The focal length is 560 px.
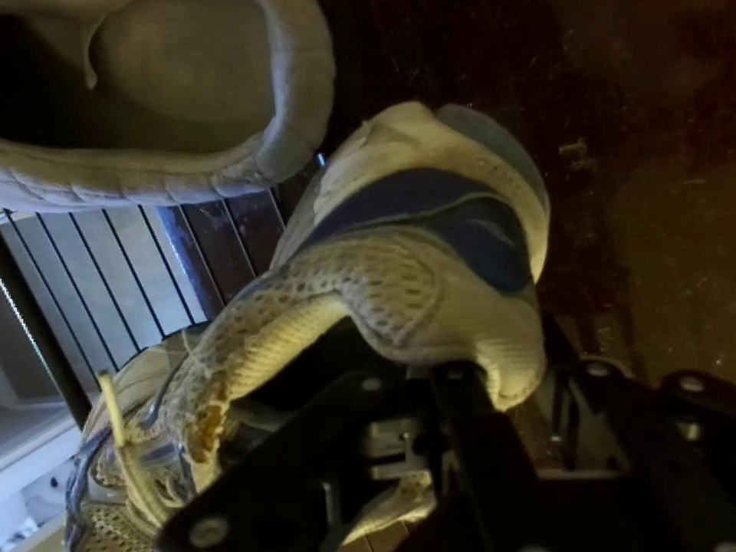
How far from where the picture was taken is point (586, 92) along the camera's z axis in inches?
11.84

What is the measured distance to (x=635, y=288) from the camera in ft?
1.065

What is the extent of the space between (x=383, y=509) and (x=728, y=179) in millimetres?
265

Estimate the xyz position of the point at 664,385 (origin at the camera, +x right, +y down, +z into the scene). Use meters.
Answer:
(0.065, 0.024, 0.119)

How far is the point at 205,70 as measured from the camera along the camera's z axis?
212 millimetres

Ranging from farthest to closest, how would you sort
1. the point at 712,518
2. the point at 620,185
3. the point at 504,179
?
the point at 620,185 → the point at 504,179 → the point at 712,518

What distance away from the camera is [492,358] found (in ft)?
0.432

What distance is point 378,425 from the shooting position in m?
0.108

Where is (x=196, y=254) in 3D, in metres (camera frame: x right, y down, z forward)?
(-0.152, -0.019, 0.512)

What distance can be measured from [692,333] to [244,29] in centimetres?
28.7

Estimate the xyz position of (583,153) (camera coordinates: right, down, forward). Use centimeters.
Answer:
(12.2, -6.9, 31.3)

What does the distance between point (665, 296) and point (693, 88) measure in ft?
0.377

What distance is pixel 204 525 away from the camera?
0.272 ft

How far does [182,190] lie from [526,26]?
8.29 inches

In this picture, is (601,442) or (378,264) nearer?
(601,442)

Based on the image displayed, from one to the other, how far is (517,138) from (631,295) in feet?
0.379

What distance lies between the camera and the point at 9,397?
7.346 ft

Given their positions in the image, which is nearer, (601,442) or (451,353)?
(601,442)

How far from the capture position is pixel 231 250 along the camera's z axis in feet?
1.594

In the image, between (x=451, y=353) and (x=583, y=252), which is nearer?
(x=451, y=353)

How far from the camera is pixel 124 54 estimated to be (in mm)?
221

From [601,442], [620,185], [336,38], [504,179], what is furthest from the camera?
[336,38]

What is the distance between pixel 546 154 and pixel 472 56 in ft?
0.234
